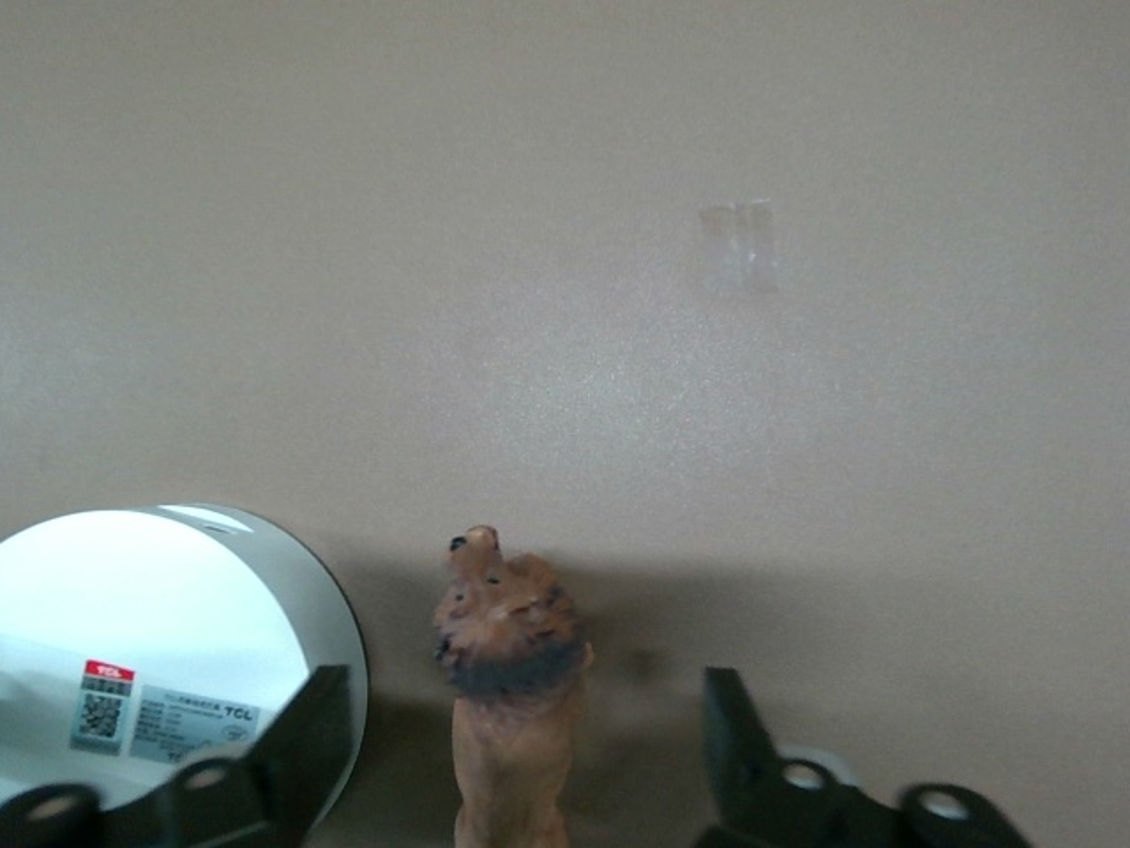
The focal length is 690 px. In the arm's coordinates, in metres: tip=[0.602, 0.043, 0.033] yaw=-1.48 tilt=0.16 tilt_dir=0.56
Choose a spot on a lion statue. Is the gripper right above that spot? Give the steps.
Lion statue: at (514, 709)
Where the gripper would land: (527, 690)
Error right in the picture ≈ 0.000 m
Error up in the picture ≈ 0.003 m
Picture right, in the arm's axes = (cos(yaw), sin(yaw)) = (cos(-1.48), sin(-1.48)) = (0.091, -0.996)
Picture up, in the arm's axes = (-sin(yaw), cos(yaw)) = (0.996, 0.091)
Move = error right × picture right + error up × picture up = 0.000 × (0.091, -0.996) + 0.003 × (0.996, 0.091) = (0.003, 0.000) m
New position = tip + move = (0.602, 0.043) + (0.003, 0.000) = (0.605, 0.043) m
Length of the move = √(0.003² + 0.000²) = 0.003 m
Lined up (within 0.02 m)? 0.003 < 0.02, so yes
